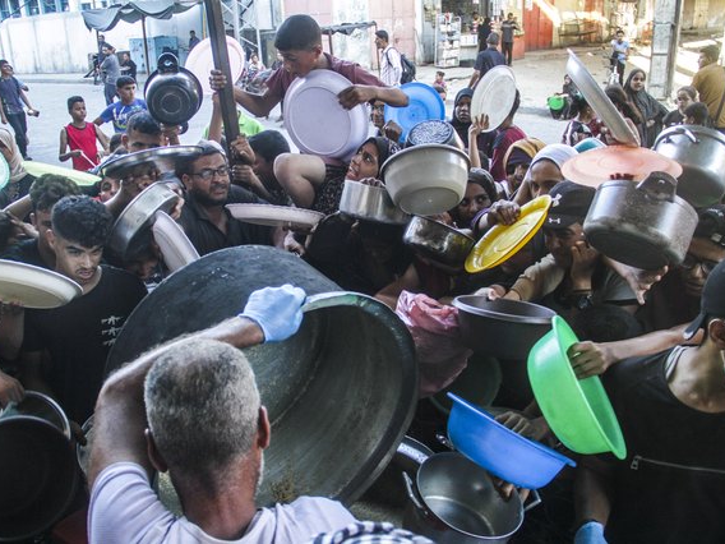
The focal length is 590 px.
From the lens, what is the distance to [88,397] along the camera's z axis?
9.04 feet

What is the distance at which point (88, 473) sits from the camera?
144 cm

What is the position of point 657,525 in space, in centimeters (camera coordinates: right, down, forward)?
(102, 87, 205)

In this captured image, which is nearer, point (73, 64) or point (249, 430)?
point (249, 430)

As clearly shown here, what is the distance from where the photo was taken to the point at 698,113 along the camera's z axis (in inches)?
229

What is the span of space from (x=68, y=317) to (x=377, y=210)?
1.58m

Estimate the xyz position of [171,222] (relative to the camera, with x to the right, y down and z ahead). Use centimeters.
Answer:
(-89, -23, 273)

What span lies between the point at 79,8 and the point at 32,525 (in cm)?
3121

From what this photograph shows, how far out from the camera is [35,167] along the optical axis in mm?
4545

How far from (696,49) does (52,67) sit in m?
28.5

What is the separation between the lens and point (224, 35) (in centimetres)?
346

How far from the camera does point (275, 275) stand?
201cm

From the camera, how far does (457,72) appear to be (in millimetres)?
18928

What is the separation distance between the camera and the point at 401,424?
2211mm

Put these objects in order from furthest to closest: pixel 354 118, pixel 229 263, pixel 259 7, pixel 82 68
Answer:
pixel 82 68, pixel 259 7, pixel 354 118, pixel 229 263

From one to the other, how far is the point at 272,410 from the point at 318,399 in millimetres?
196

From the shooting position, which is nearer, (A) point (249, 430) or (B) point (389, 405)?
(A) point (249, 430)

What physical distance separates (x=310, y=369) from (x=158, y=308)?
31.4 inches

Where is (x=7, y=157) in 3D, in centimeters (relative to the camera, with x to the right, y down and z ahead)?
(-326, -105, 533)

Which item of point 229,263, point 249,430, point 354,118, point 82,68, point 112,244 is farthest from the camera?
point 82,68

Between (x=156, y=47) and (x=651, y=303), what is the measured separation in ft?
74.6

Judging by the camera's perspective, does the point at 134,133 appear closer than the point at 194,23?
Yes

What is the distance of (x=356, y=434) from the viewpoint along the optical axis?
91.4 inches
